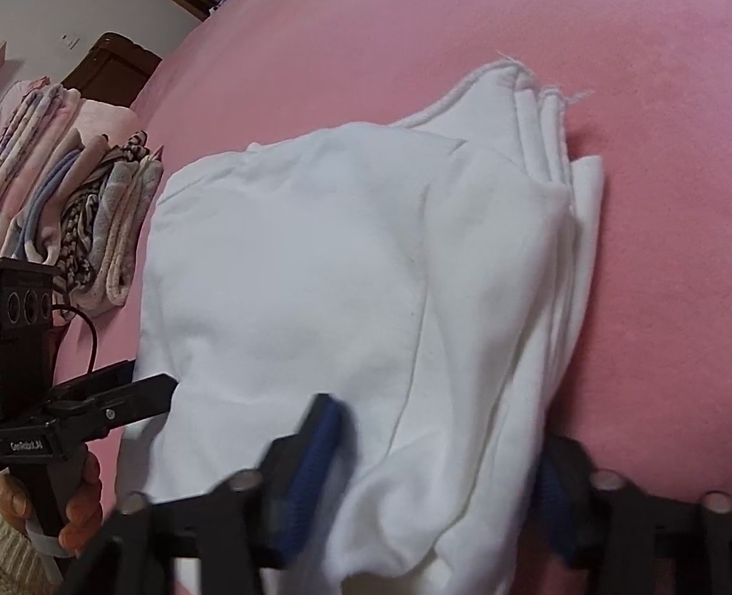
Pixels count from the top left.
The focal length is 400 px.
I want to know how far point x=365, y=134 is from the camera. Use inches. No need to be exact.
~5 inches
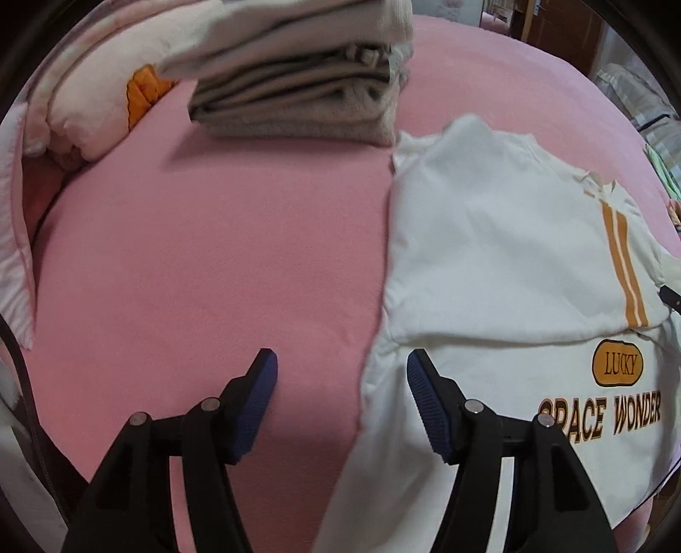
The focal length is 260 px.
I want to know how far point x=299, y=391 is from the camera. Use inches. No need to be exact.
~6 inches
